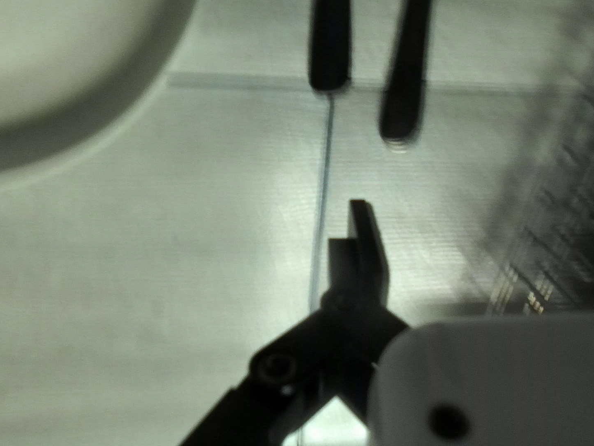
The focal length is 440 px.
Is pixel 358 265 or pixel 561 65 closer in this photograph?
pixel 358 265

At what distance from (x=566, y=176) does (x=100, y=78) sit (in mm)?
212

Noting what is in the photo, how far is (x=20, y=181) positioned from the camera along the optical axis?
18.1 cm

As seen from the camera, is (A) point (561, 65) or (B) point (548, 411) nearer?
(B) point (548, 411)

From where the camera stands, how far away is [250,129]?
187 mm

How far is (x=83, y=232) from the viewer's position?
0.20m

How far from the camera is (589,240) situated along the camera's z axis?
0.762ft

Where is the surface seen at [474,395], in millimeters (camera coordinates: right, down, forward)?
(28, 28, 70)

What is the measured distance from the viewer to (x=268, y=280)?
227 millimetres

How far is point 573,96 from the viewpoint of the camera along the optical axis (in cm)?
19.1

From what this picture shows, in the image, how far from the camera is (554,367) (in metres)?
0.07

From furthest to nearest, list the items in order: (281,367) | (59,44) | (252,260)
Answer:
(252,260)
(59,44)
(281,367)

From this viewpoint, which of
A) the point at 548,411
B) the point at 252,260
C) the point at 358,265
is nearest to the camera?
the point at 548,411

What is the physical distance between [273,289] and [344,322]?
131mm

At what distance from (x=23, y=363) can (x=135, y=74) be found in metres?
0.17

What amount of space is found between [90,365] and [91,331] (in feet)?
0.08

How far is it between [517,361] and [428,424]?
0.02 meters

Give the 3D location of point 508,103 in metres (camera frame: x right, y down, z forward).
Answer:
(0.093, -0.052, 0.190)

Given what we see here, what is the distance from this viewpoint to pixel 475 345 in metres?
0.08

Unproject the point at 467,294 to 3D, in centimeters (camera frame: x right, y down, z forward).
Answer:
(9.5, 4.0, 24.4)

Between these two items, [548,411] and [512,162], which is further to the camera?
[512,162]

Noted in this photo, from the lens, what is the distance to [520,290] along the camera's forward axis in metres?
0.25

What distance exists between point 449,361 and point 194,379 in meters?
0.21
